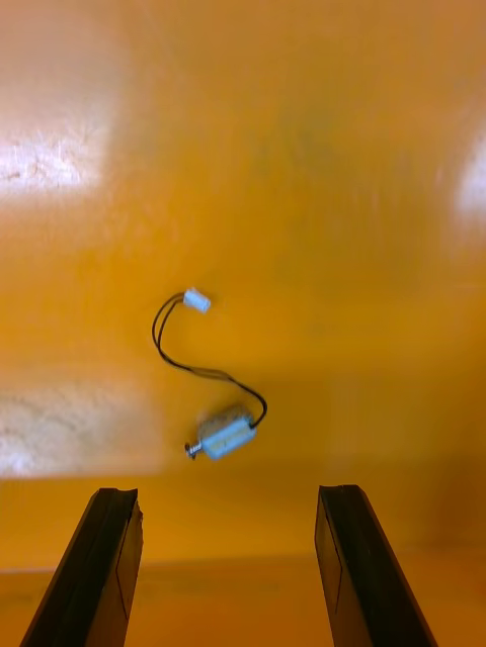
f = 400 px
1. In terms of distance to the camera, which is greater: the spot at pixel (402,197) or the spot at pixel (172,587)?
The spot at pixel (172,587).
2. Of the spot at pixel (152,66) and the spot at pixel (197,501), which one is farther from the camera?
The spot at pixel (197,501).
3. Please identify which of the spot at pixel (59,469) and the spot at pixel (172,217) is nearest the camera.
The spot at pixel (172,217).
